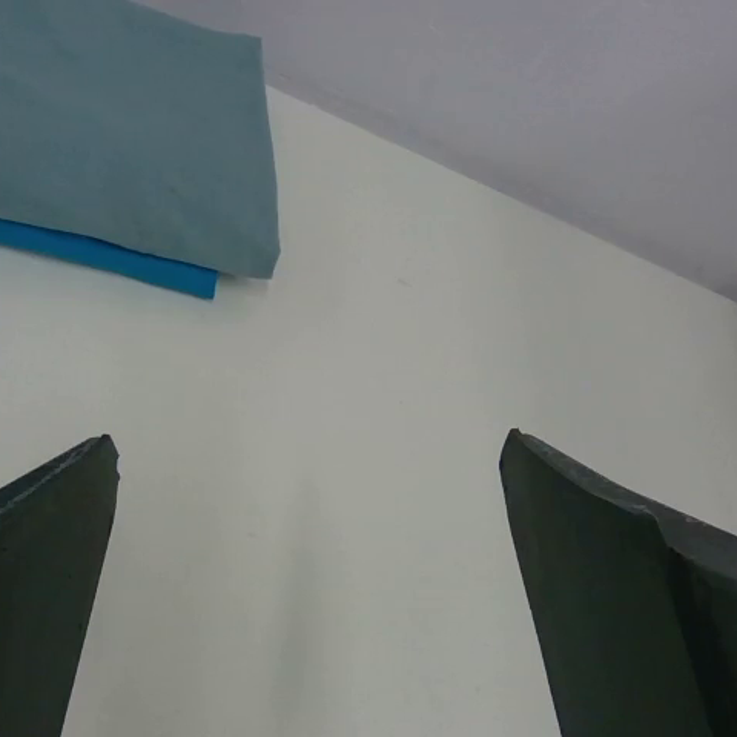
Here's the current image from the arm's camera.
Q: Cropping away the half of the image without the slate tee, which half would be kept, left or right?
A: Left.
Q: Which way does the slate tee travel if it's shoved inward, toward the photo's middle, left or right?
A: Right.
